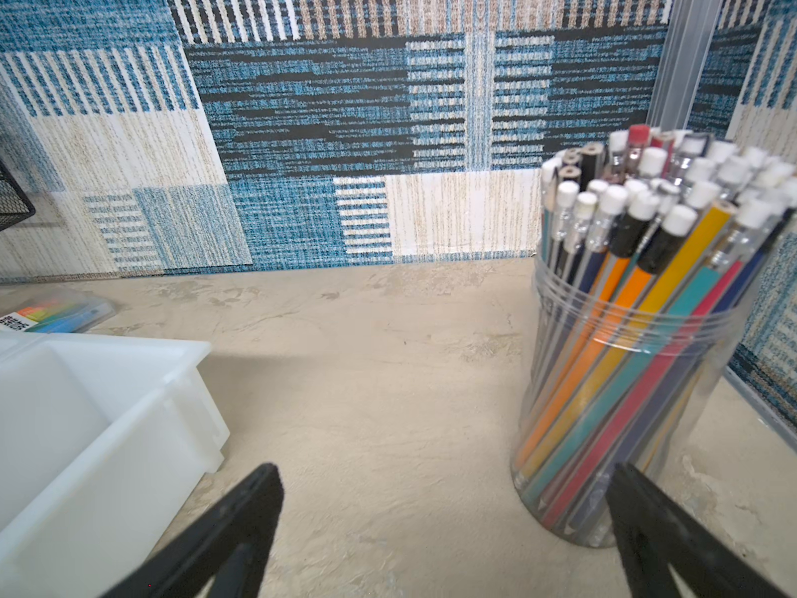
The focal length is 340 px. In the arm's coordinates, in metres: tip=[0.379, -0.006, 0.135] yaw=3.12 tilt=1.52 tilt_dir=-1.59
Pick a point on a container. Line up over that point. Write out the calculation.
Container: pixel (60, 491)
Spot straight below the gripper: below the image
Gap right in the image ≈ -0.160 m
Gap up in the image ≈ 0.028 m
Image right, in the arm's axes = (cos(yaw), sin(yaw)) = (cos(3.12), sin(3.12)) = (-1.000, 0.022)
Image up, in the arm's axes = (-sin(yaw), cos(yaw)) = (-0.022, -1.000)
Move = gap right * image right + gap up * image up = -0.160 * (-1.000, 0.022) + 0.028 * (-0.022, -1.000) = (0.159, -0.032) m
Target = tip + move = (0.379, -0.006) + (0.159, -0.032) = (0.538, -0.038) m
Length of the move = sqrt(0.159^2 + (-0.032)^2) = 0.162 m
Lined up to begin with (within 0.02 m)? 0.162 >= 0.02, so no
